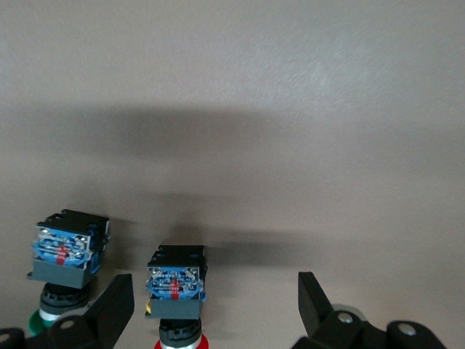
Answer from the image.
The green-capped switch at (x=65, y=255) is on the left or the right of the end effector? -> left
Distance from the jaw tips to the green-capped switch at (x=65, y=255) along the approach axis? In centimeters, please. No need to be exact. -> 1 cm
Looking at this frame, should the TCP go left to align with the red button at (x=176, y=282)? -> yes
